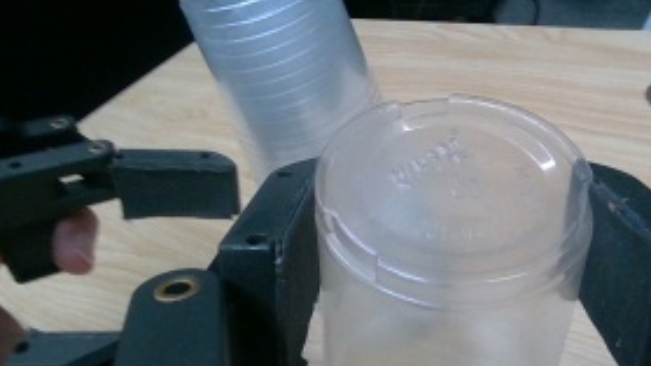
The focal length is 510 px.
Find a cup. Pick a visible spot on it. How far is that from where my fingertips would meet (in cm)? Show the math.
Where the fingertips would meet: pixel (435, 206), depth ≈ 11.2 cm
Cup: pixel (453, 180), depth ≈ 9.1 cm
Ahead = object depth - fingertip depth = 9.1 - 11.2 = -2.1 cm
Right of the fingertips ≈ 0.2 cm
Down from the fingertips ≈ -0.6 cm
Total distance = √(ahead² + right² + down²) = √((-2.1)² + 0.2² + (-0.6)²) = 2.2 cm
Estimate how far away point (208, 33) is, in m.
0.159
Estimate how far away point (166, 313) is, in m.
0.061
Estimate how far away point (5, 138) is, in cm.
16.5
